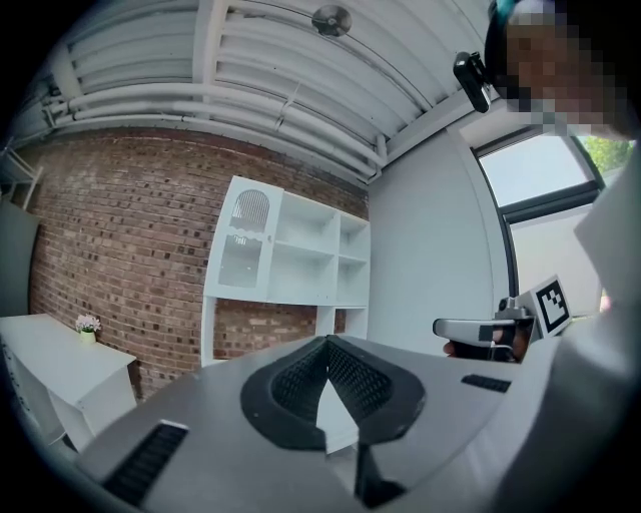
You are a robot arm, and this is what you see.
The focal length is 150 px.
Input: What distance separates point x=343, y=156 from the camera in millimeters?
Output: Around 1199 millimeters
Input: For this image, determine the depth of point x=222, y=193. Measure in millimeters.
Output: Around 953 millimeters
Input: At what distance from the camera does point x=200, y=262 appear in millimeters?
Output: Around 831 millimeters
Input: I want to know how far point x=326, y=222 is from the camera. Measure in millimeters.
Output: Around 1156 millimeters
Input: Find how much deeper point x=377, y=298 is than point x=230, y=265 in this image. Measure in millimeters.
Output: Around 600 millimeters
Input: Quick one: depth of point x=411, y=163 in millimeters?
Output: Around 1203 millimeters
